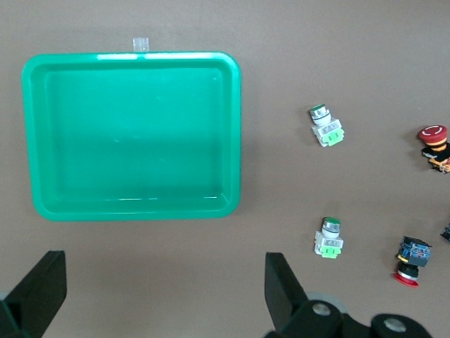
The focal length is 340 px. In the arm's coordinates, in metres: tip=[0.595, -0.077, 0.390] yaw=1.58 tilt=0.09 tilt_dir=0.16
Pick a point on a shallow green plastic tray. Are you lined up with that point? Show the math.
Shallow green plastic tray: pixel (134, 132)
Spot straight below the gripper: (178, 126)
Error right in the picture ≈ -0.072 m
Error up in the picture ≈ -0.009 m
Picture right, in the arm's axes = (cos(yaw), sin(yaw)) = (cos(1.58), sin(1.58)) = (-0.009, 1.000)
Picture up, in the arm's axes = (-sin(yaw), cos(yaw)) = (-1.000, -0.009)
Move = error right × picture right + error up × picture up = -0.072 × (-0.009, 1.000) + (-0.009) × (-1.000, -0.009) = (0.010, -0.072) m
Target = tip + move = (0.595, -0.077) + (0.010, -0.072) = (0.605, -0.149) m
Distance to move = √(0.010² + (-0.072)²) = 0.073 m
Lined up (within 0.02 m)? 0.073 ≥ 0.02, so no
